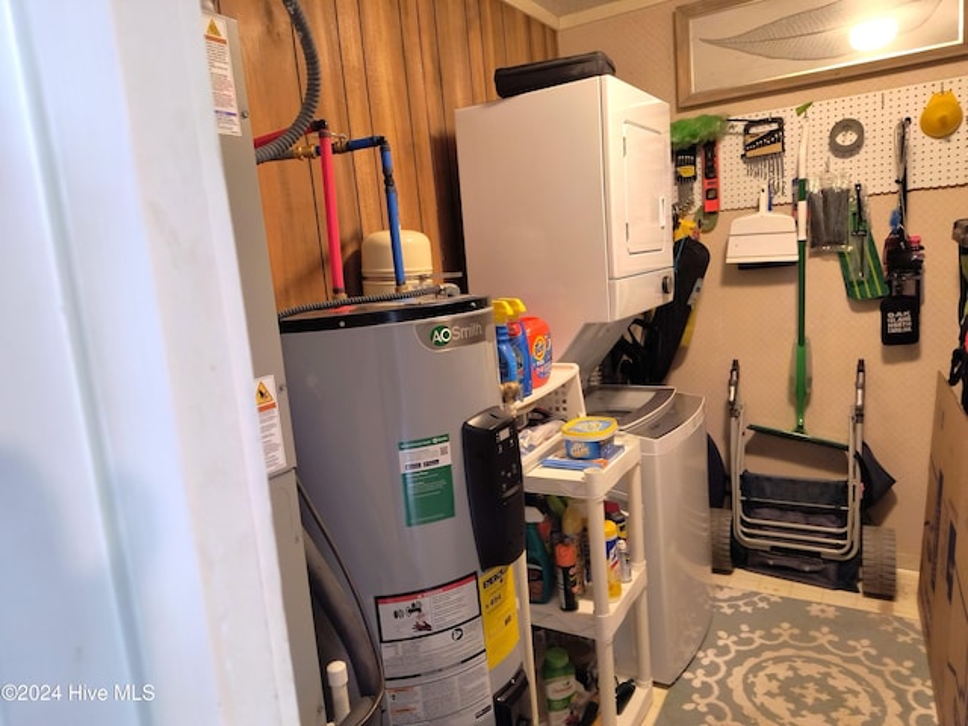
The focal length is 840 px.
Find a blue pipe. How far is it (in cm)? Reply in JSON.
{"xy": [389, 192], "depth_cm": 213.8}
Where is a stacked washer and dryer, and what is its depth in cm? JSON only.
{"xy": [592, 288], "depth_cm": 257.8}
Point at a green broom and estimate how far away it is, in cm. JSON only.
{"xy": [800, 316], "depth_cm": 328.9}
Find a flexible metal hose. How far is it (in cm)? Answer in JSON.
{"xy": [372, 298], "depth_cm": 192.8}
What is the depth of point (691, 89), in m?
3.364
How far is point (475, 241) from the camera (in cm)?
275.3
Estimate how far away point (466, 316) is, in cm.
178.1
